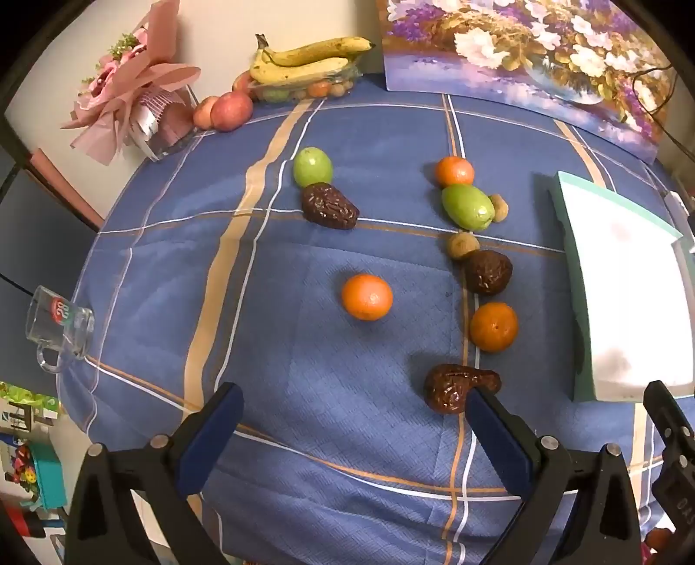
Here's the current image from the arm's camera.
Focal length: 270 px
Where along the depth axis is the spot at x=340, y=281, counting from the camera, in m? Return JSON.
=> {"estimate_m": 0.215}
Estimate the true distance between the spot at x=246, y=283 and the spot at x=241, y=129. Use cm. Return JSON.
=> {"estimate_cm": 30.8}
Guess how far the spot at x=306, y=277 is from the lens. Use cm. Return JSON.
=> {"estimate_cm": 22.1}
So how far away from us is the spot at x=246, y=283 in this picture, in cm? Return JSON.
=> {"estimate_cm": 22.9}
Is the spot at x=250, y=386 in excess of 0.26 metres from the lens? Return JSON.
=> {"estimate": false}
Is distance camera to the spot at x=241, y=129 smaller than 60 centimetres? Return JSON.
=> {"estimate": true}
